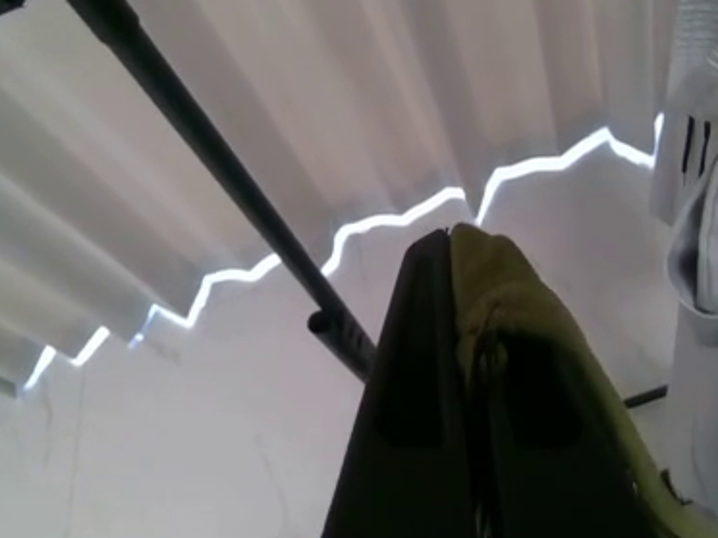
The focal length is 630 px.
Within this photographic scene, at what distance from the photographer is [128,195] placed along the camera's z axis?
4.488 feet

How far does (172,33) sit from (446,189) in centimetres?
73.4

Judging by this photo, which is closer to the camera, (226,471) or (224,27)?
(224,27)

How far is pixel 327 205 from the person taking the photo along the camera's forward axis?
1525 mm

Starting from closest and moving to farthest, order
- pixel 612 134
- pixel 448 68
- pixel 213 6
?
1. pixel 213 6
2. pixel 448 68
3. pixel 612 134

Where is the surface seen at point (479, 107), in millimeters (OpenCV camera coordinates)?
(265, -353, 1360)

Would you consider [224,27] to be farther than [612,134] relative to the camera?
No

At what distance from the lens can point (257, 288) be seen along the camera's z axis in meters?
1.608

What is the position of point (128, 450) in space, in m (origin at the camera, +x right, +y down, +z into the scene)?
(-0.536, 0.425, 1.502)

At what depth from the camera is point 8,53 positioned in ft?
3.495

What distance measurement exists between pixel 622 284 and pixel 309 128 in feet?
2.417

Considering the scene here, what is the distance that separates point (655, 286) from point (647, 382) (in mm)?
211

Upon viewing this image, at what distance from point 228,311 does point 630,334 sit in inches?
37.23

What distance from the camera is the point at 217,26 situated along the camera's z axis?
3.643ft

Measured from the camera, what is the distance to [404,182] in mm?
1511

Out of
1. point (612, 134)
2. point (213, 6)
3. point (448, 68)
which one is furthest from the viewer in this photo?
point (612, 134)

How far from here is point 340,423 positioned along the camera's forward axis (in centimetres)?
134.9

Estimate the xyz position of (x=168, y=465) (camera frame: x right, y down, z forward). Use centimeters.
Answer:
(-42.6, 44.5, 144.5)

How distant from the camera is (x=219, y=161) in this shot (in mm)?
424

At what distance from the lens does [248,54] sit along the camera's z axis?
45.86 inches

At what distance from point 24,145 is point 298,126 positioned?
20.23 inches

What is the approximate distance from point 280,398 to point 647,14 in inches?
43.75

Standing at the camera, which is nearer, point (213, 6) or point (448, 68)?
point (213, 6)
